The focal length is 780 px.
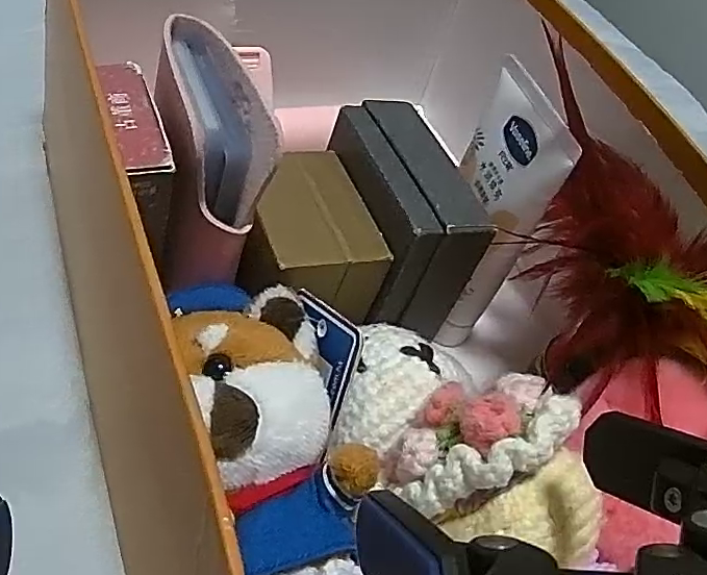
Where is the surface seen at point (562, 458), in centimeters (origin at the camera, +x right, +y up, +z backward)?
(5.3, -4.1, -18.7)

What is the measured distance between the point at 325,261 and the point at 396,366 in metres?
0.04

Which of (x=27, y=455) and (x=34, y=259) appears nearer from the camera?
(x=27, y=455)

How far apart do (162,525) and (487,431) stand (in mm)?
79

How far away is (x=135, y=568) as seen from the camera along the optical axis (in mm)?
185

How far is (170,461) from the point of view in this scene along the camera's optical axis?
0.474 ft

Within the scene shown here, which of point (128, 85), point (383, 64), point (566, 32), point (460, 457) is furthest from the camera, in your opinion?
point (383, 64)

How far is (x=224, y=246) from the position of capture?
0.22 metres

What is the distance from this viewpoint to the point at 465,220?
0.25m

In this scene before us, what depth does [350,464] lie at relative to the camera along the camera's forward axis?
200 millimetres

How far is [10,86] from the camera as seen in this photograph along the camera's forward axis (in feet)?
1.07

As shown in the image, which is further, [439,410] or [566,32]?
[566,32]

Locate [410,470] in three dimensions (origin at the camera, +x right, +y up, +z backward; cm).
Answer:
(1.5, -4.5, -19.1)

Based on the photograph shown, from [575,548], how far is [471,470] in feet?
0.11

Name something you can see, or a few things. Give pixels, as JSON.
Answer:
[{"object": "orange box", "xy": [145, 357]}]

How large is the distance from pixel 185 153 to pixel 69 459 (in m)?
0.10

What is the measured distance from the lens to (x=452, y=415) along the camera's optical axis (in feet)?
0.66

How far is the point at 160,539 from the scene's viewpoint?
0.16 m
